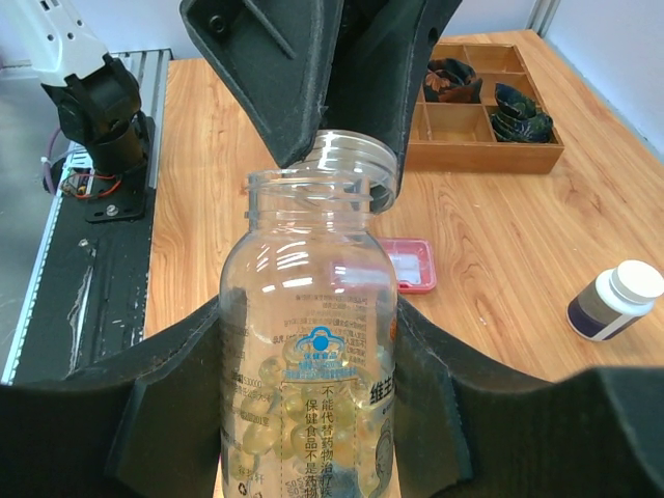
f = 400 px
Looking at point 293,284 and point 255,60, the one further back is point 255,60.
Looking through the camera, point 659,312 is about 43 centimetres away.
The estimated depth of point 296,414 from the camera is 9 centimetres.
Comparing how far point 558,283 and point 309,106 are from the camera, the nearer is point 309,106.
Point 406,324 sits 11 centimetres from the camera.
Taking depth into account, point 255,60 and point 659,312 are 50 centimetres apart.
